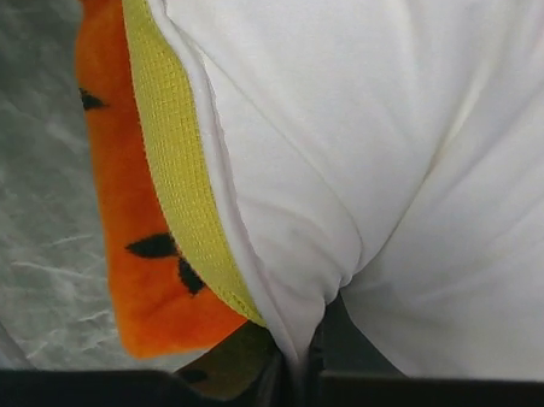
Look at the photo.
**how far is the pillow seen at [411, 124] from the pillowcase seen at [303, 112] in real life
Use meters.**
Approx. 0.042 meters

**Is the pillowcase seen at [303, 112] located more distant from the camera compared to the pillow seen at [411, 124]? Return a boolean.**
False

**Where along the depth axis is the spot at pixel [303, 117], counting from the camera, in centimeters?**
Approx. 12.2 centimeters

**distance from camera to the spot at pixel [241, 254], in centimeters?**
Approx. 10.3 centimeters

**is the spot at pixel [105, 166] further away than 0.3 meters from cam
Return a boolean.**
False

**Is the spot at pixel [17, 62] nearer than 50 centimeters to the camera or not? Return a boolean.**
True

